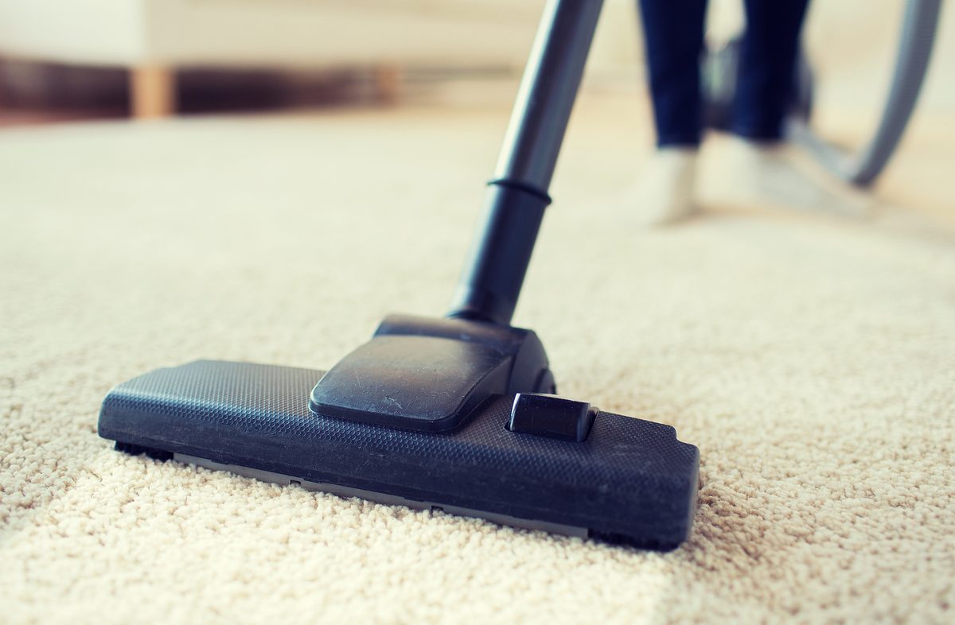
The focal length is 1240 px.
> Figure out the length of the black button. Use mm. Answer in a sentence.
From one end to the other, the black button is roughly 36 mm.
